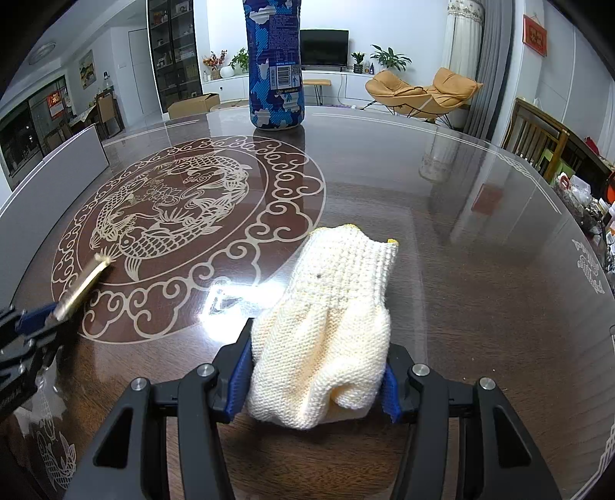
Checking: how far is the point at (x=161, y=92) from my camera right now?
The camera is 224.7 cm from the point at (x=161, y=92).

Checking: how far is the point at (x=379, y=415) from my camera right now?
The camera is 10.2 cm from the point at (x=379, y=415).

Checking: how far is the point at (x=245, y=80) from my camera right now?
The camera is 213.8 cm from the point at (x=245, y=80).

Checking: how far is the point at (x=459, y=229) from my camera right now?
The camera is 19.6 cm from the point at (x=459, y=229).

